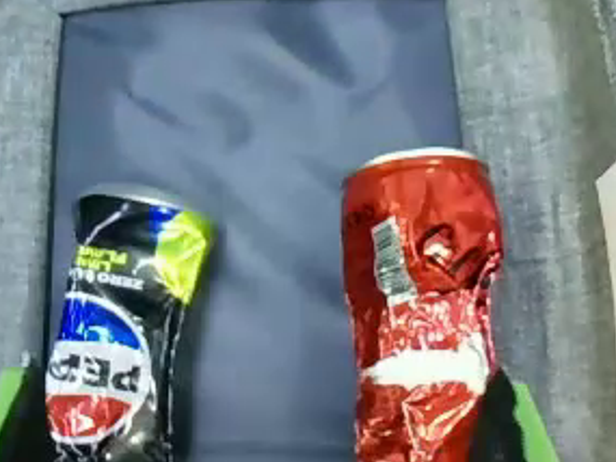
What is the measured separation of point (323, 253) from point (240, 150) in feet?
0.17

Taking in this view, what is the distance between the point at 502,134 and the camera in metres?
0.28

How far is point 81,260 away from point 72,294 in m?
0.01

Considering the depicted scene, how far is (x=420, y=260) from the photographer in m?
0.24

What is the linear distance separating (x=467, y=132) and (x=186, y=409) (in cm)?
14.7

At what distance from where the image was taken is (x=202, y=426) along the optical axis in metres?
0.27

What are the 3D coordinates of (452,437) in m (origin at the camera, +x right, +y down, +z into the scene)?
(0.045, 0.062, 0.230)

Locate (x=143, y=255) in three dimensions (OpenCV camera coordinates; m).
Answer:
(-0.052, 0.008, 0.245)

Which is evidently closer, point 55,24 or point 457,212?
point 457,212

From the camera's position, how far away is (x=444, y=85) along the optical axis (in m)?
0.30

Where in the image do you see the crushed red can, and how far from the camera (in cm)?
[418, 348], 23.6 cm

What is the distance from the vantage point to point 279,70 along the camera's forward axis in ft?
1.00

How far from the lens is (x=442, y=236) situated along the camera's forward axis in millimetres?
244

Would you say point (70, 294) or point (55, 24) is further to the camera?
point (55, 24)

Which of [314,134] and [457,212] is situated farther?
[314,134]

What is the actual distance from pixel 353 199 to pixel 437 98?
0.07 m

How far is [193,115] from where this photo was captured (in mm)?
299

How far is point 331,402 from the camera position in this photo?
277 millimetres

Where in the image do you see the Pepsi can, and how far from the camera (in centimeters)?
[119,359], 23.9 centimeters
